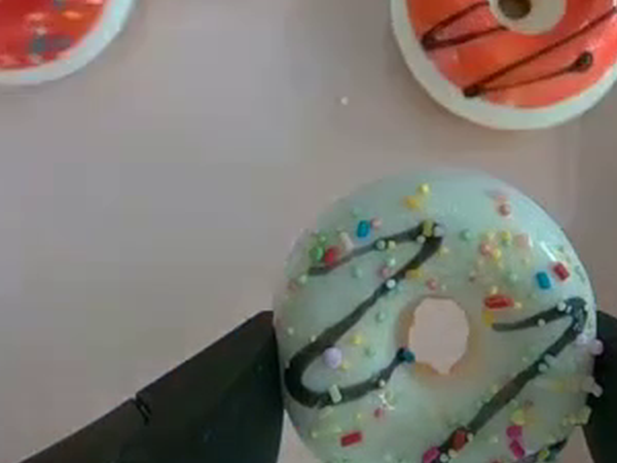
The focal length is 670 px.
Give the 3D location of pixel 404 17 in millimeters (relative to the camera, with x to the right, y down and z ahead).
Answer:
(18, -41, 127)

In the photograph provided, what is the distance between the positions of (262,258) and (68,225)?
0.134 ft

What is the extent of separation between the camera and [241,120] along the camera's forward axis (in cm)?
14.3

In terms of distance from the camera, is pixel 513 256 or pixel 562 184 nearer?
pixel 513 256

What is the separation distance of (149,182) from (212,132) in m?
0.017

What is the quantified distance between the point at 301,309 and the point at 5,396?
86 millimetres

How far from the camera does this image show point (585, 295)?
8.8 cm

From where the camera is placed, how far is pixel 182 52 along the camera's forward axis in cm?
14.2

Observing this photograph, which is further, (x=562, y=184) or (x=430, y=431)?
(x=562, y=184)

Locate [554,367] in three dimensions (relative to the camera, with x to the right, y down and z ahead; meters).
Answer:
(0.034, 0.018, 0.088)

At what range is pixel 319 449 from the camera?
9.3cm

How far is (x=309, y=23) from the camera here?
14.0 cm

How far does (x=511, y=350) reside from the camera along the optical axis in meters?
0.089

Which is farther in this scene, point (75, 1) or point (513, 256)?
point (75, 1)

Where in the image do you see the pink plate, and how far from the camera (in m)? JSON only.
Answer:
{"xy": [35, 258], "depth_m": 0.147}

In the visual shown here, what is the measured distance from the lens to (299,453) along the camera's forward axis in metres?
0.149

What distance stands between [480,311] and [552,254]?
0.041 feet

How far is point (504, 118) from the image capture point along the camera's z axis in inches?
4.95
